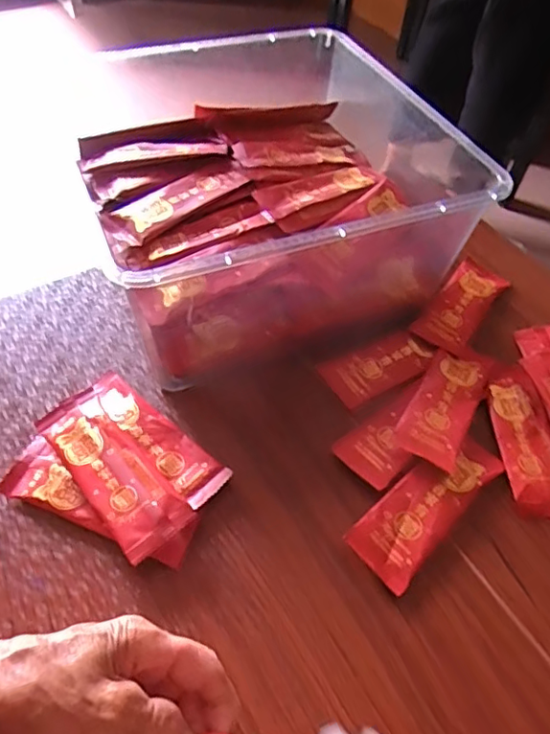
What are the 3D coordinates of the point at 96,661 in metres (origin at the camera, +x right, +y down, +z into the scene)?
(-0.084, 0.139, 0.268)

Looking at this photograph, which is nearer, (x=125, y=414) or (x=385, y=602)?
(x=385, y=602)

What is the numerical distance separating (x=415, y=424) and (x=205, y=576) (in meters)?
0.18

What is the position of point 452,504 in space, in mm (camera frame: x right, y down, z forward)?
(124, 96, 397)

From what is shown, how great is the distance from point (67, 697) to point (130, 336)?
0.29 m

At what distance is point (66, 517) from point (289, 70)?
1.608ft

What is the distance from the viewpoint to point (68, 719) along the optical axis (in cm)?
24.8

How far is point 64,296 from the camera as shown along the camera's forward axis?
50.7 centimetres

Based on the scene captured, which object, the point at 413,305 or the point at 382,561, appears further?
the point at 413,305

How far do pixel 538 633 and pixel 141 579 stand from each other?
0.25m

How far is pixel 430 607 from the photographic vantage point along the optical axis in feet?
1.19

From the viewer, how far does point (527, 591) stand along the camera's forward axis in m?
0.37

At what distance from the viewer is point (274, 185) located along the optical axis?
485 mm

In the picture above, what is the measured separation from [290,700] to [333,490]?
0.444 feet

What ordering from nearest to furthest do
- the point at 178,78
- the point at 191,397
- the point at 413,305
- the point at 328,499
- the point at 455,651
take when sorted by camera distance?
the point at 455,651, the point at 328,499, the point at 191,397, the point at 413,305, the point at 178,78

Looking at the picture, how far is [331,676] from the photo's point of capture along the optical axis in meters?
0.34

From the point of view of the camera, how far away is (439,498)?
15.64 inches

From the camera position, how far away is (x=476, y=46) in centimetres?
112.2

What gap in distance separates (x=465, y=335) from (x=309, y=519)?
0.23m

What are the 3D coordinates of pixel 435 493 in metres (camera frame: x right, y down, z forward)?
(0.113, 0.089, 0.399)

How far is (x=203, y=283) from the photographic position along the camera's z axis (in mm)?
415

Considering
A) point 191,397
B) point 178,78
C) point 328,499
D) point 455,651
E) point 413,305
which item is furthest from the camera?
point 178,78

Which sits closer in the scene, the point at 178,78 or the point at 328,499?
the point at 328,499
